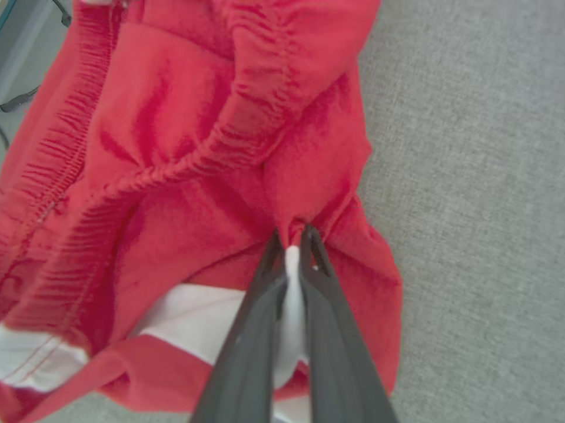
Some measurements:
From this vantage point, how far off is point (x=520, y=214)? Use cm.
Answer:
approximately 7.9cm
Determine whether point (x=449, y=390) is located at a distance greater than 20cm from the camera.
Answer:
no
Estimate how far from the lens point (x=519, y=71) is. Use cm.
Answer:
approximately 8.3cm
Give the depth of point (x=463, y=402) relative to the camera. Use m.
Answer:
approximately 0.077m
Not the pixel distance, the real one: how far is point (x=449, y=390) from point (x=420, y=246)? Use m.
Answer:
approximately 0.044m
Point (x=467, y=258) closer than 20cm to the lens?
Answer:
yes
